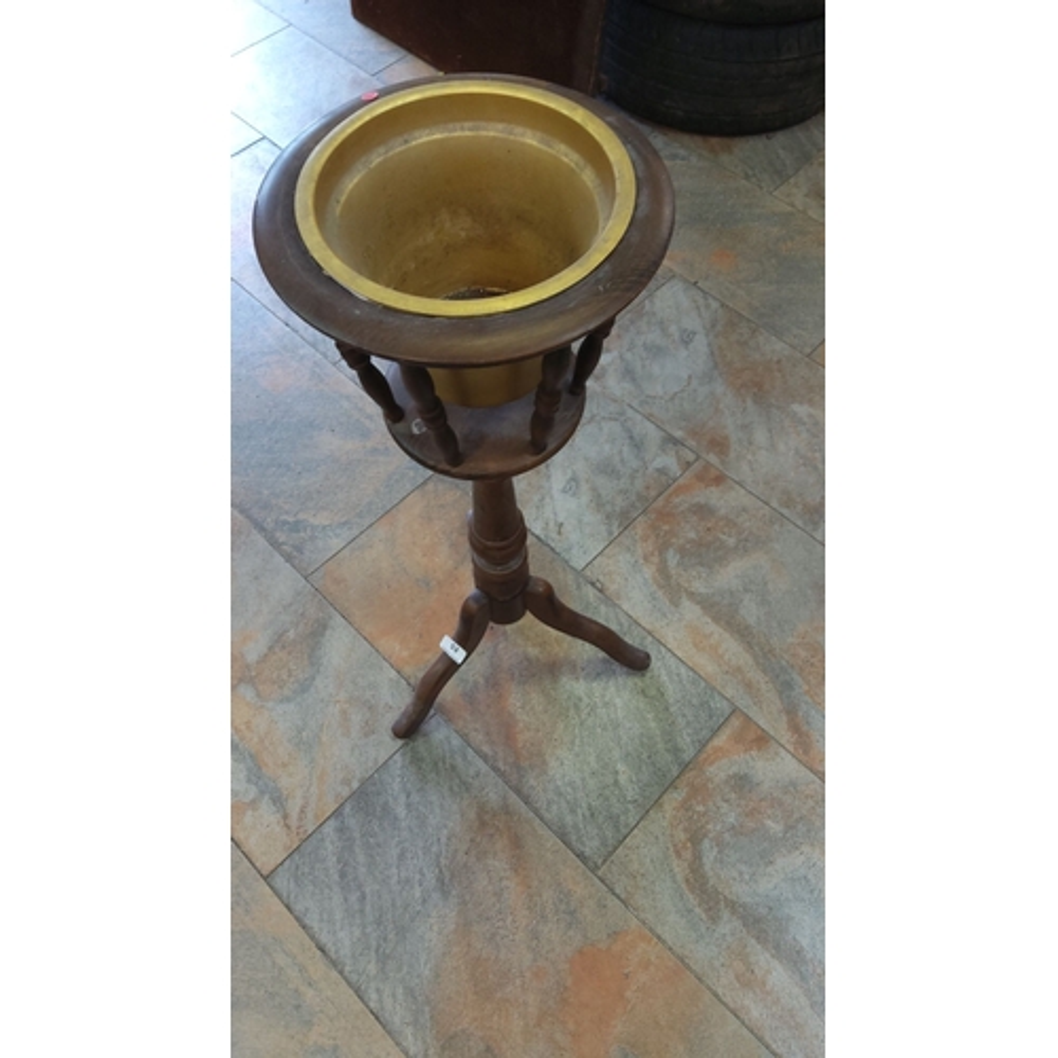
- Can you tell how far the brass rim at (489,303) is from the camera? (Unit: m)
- 0.921 m
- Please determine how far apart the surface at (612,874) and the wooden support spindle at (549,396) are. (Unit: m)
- 0.612 m
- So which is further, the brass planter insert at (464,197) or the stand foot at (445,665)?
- The stand foot
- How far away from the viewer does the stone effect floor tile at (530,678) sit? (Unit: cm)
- 154.9 cm
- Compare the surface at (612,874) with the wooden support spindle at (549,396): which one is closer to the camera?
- The wooden support spindle at (549,396)
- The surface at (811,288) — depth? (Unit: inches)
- 77.5 in
